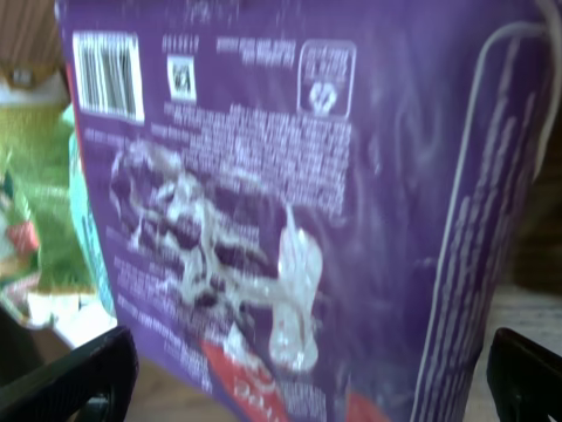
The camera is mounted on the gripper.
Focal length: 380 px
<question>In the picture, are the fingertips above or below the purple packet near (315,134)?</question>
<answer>below</answer>
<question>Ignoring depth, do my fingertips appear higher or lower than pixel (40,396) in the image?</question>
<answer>higher</answer>
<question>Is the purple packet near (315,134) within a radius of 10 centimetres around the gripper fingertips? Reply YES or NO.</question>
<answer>YES</answer>
